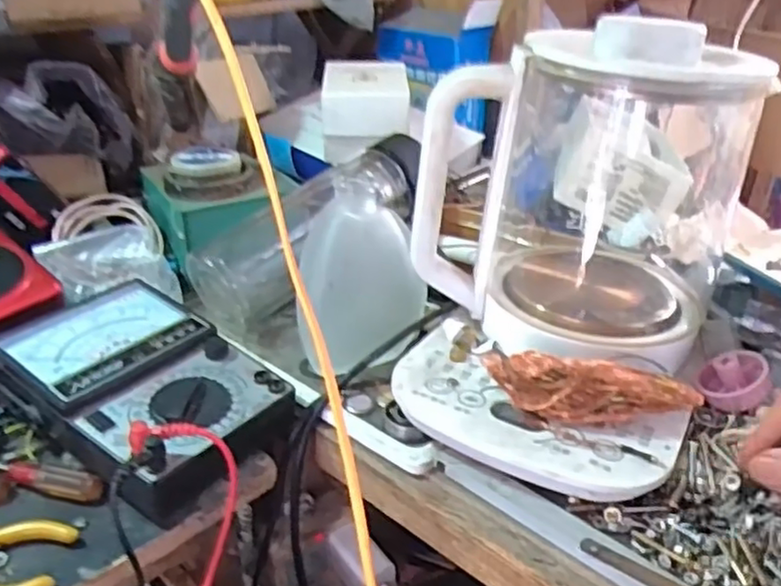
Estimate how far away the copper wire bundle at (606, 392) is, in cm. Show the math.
Opposite edges: (484, 367), (704, 398)
Real size ~ 12.4 cm
Apparent size = sqrt((704 - 484)**2 + (398 - 367)**2) = 222 px
Focal length ~ 680 px
Distance = focal length * real size / apparent size = 680 * 12.4 / 222 = 38.0 cm
